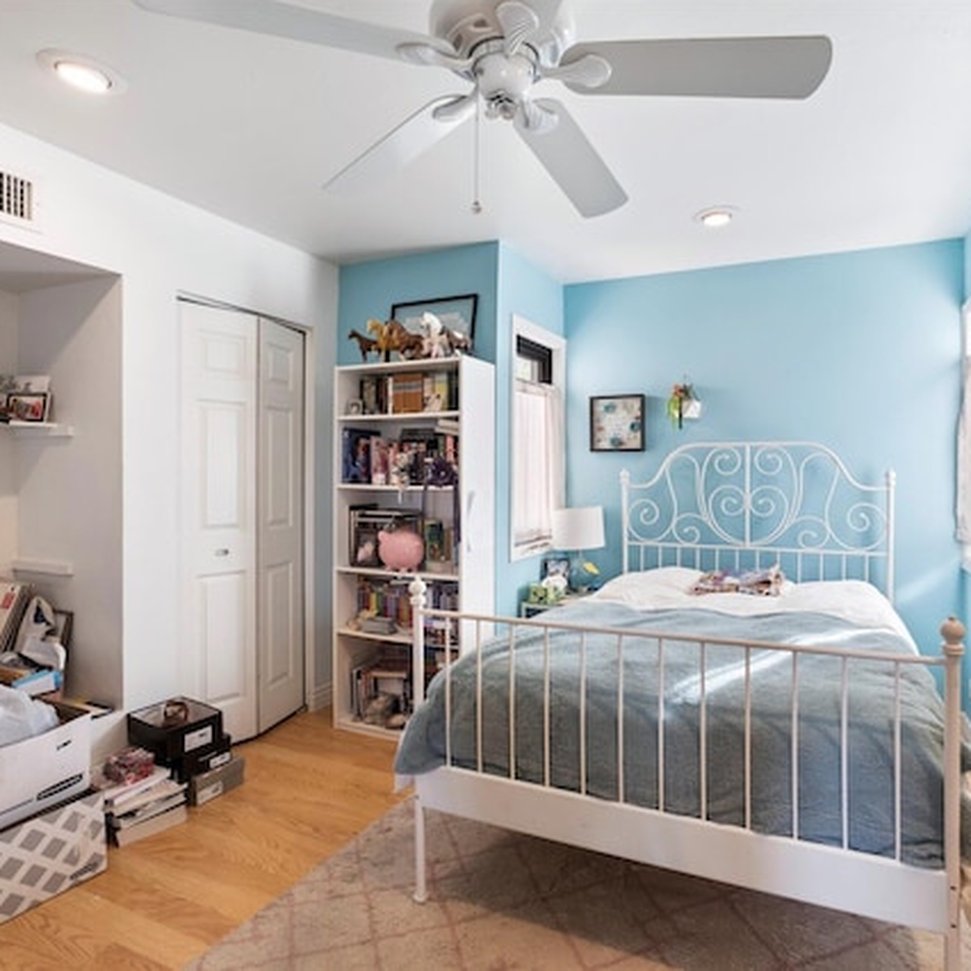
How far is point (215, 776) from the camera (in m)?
2.662
